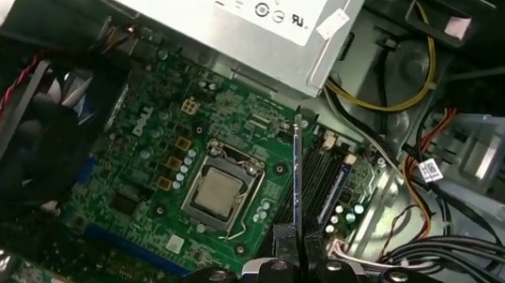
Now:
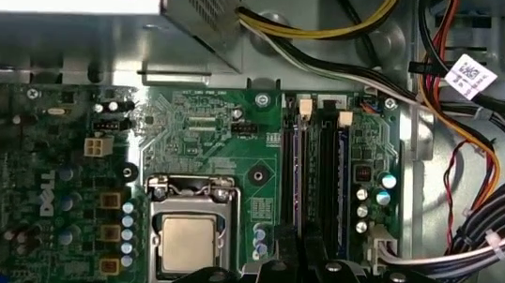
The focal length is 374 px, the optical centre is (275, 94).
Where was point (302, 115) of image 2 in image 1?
[325, 145]
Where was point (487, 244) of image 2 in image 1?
[400, 265]
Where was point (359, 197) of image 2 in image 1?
[337, 210]
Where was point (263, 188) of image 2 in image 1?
[279, 178]
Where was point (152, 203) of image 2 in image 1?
[207, 156]
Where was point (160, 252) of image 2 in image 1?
[199, 189]
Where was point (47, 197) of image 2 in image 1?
[141, 123]
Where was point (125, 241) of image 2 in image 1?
[180, 172]
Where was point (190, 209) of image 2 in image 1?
[229, 170]
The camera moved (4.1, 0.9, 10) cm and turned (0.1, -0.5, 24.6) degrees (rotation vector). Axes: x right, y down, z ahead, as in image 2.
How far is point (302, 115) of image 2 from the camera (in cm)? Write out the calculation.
Same point in image 1: (325, 145)
Lens distortion: small
With the camera's turn undone = (325, 145) rotated by (-0.1, 0.5, -24.6) degrees = (345, 120)
Disparity in x = 345 - 302 = 43 px
Pixels from centre = 345 - 275 = 70 px
Depth = (focal length * move right - pixels from centre * move ahead) / disparity = (374 * 4.1 - 70 * 10) / 43 = (1533.4 - 700) / 43 = 833.4 / 43 = 19.4 cm
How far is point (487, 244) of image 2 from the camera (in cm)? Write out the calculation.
Same point in image 1: (400, 265)
Lens distortion: small
With the camera's turn undone = (400, 265) rotated by (-0.1, 0.5, -24.6) degrees = (464, 198)
Disparity in y = 198 - 244 = -46 px
Pixels from centre = 198 - 94 = 104 px
Depth = (focal length * move down - pixels from centre * move ahead) / disparity = (374 * 0.9 - 104 * 10) / (-46) = (336.6 - 1040) / (-46) = -703.4 / (-46) = 15.3 cm
